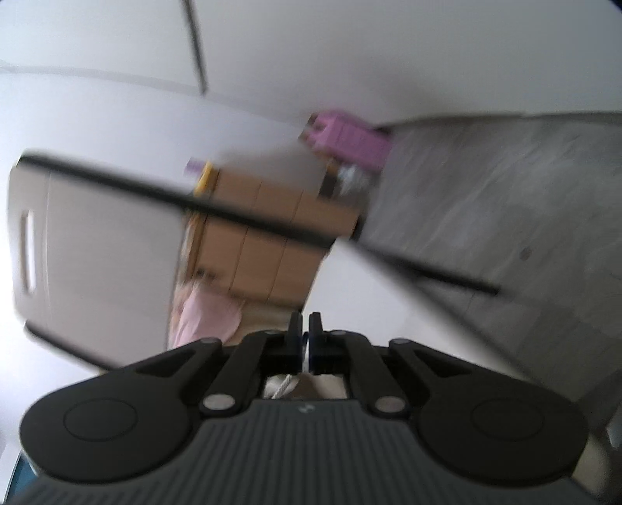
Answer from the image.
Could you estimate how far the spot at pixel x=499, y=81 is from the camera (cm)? 36.6 cm
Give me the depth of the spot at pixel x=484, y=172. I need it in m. 0.605 m
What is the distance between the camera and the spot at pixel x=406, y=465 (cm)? 3.8 cm
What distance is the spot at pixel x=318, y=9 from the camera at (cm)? 36.4 cm
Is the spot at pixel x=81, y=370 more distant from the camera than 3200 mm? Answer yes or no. no
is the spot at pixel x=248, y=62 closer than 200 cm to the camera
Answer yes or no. yes
